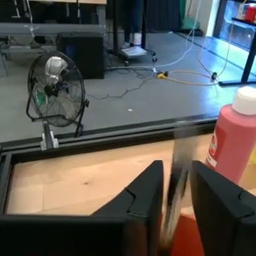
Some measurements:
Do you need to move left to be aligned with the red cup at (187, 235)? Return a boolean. False
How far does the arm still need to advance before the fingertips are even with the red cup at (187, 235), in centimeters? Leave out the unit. 3.9
